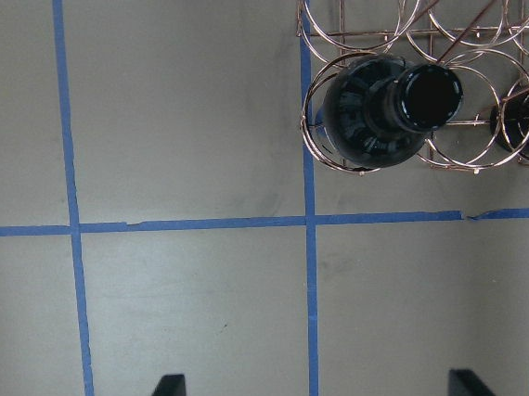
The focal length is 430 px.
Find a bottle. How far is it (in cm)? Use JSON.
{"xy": [371, 132], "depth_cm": 25.0}
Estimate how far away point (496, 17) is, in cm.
41.3
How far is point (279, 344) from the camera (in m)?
0.46
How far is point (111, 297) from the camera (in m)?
0.45
